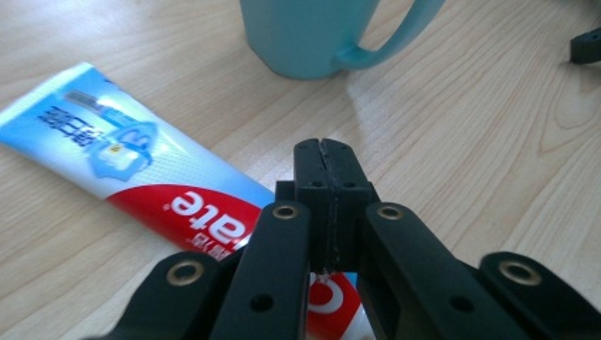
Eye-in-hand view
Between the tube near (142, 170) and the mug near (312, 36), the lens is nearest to the tube.
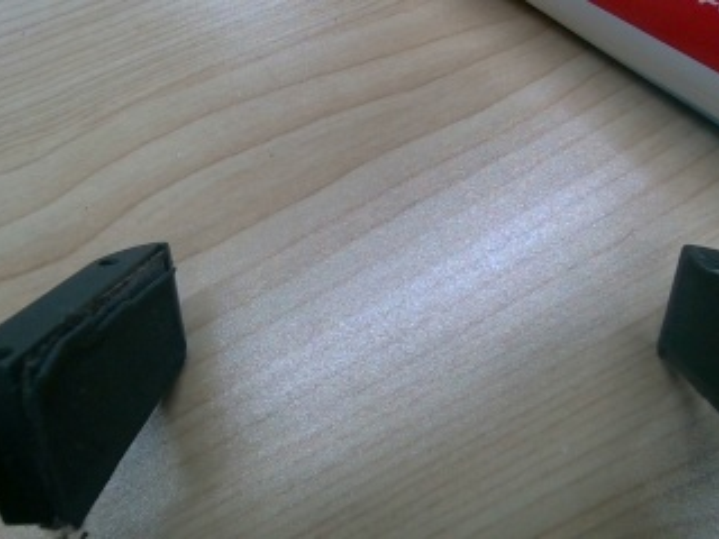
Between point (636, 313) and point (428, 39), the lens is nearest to point (636, 313).
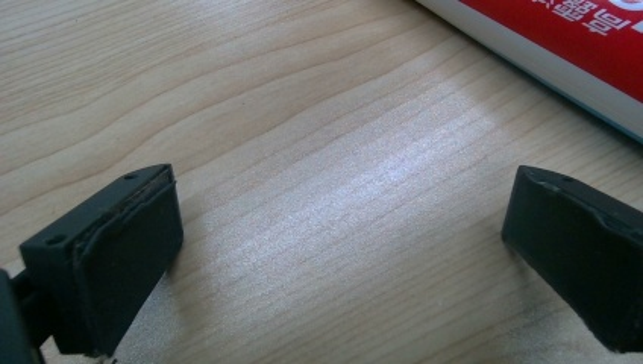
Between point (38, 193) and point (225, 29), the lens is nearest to point (38, 193).
